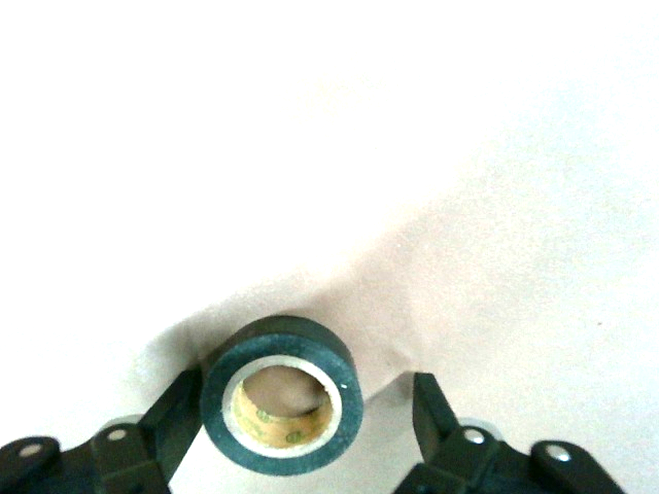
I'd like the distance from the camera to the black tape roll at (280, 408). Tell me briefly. Roughly 14.7 centimetres.
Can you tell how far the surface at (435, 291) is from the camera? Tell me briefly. Roughly 14.3 centimetres.
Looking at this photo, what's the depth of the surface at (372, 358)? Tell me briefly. I'd estimate 14.7 centimetres.
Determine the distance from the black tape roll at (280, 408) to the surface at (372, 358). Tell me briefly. Around 3.8 centimetres, point to point.
